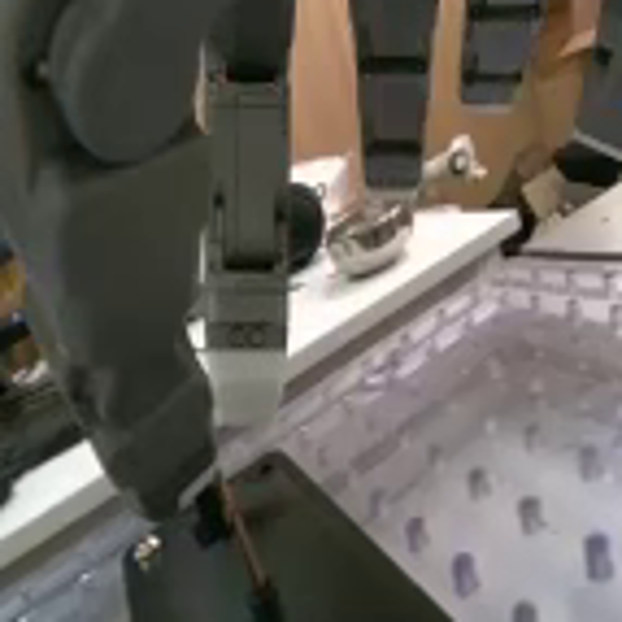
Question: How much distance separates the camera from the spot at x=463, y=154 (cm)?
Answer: Around 272.1 centimeters.

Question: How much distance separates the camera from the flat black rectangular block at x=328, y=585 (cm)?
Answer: Around 16.4 centimeters.

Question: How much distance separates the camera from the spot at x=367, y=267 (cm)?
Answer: Around 73.6 centimeters.

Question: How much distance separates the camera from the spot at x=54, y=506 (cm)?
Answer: Around 54.5 centimeters.

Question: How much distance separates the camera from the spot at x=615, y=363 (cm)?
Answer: Around 21.2 centimeters.

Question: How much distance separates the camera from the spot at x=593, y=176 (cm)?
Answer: Around 230.8 centimeters.

